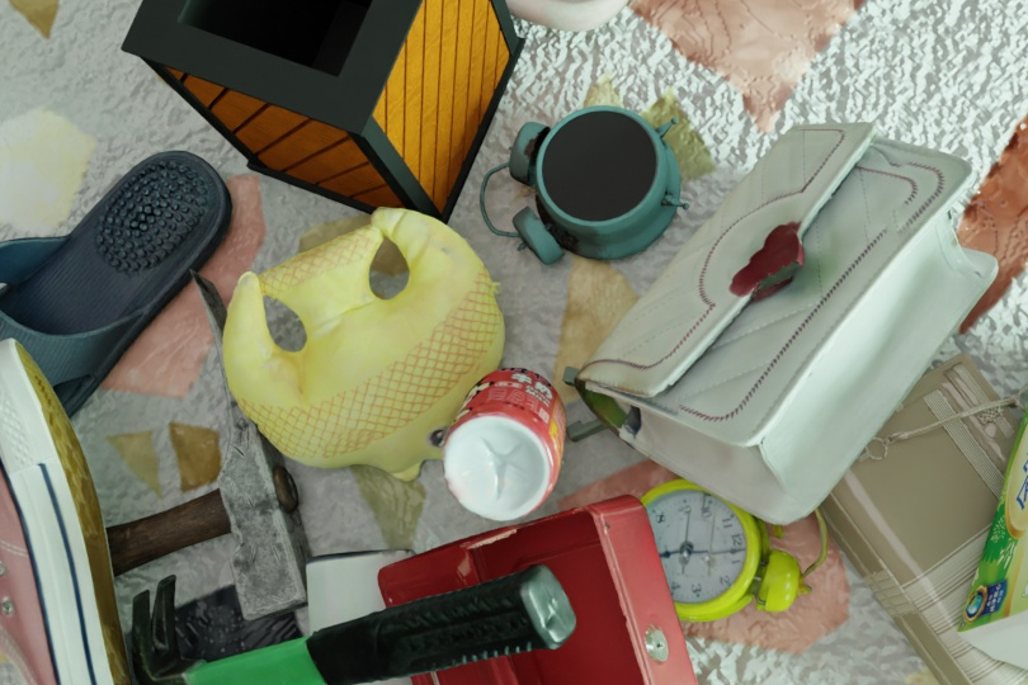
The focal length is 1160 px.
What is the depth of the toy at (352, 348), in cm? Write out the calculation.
Opposite edges: (221, 342), (505, 342)
Actual span ≈ 16.7 cm
Span in the image = 505 − 221 = 284 px
Depth = focal length × actual span ÷ span in the image = 1160 × 16.7 ÷ 284 = 68.2 cm
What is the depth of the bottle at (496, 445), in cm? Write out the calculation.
Opposite edges: (507, 368), (507, 522)
Actual span ≈ 8.5 cm
Span in the image = 522 − 368 = 154 px
Depth = focal length × actual span ÷ span in the image = 1160 × 8.5 ÷ 154 = 64.0 cm
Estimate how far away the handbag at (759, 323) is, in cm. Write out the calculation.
Opposite edges: (943, 153), (668, 470)
Actual span ≈ 22.3 cm
Span in the image = √((943 − 668)² + (470 − 153)²) = 420 px
Depth = focal length × actual span ÷ span in the image = 1160 × 22.3 ÷ 420 = 61.6 cm
